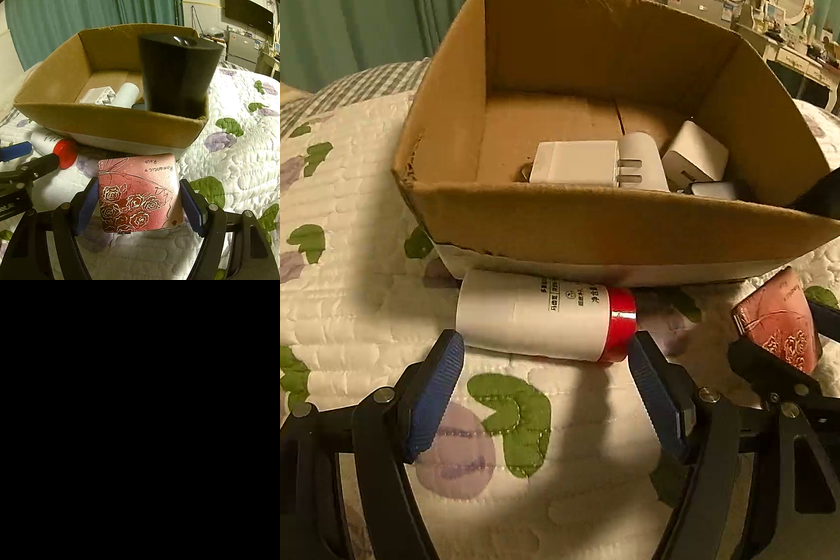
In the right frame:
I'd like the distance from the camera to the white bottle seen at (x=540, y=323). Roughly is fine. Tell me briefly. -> Somewhere near 11 centimetres.
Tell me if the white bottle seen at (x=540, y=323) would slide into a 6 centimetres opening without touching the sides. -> yes
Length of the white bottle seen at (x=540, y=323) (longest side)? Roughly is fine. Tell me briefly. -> Roughly 7 centimetres at its longest.
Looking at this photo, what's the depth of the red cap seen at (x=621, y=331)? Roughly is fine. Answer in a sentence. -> Its depth is about 11 centimetres.
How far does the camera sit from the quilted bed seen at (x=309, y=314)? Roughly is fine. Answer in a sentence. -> The depth is 13 centimetres.
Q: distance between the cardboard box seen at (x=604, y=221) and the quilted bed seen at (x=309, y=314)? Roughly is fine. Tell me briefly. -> Roughly 15 centimetres in a straight line.
